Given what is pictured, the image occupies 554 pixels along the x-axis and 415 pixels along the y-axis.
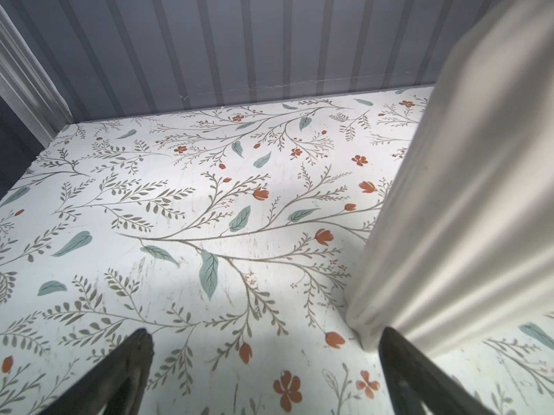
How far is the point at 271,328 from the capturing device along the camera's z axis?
15.4 centimetres

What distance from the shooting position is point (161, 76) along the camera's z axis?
340 millimetres

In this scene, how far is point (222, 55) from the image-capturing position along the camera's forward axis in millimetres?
334

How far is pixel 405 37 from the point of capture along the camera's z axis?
34.9 centimetres

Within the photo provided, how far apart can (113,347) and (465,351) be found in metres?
0.220

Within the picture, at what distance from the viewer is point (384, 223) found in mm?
95

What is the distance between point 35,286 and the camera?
0.562ft

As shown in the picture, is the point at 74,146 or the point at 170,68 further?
the point at 170,68

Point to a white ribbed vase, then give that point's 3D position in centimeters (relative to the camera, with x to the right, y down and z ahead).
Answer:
(470, 180), at (4.5, -0.6, 5.8)

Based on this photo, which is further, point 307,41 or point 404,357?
point 307,41

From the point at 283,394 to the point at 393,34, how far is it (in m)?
0.428

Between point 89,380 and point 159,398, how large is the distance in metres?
0.088

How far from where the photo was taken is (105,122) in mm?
326

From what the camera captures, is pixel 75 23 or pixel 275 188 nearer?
pixel 275 188

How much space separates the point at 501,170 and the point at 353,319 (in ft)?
0.374

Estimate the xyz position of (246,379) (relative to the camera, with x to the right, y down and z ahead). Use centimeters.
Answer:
(-1.8, 9.5, 13.6)

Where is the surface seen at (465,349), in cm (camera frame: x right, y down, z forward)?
(11.3, 8.0, 14.7)

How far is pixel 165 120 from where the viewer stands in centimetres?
32.6
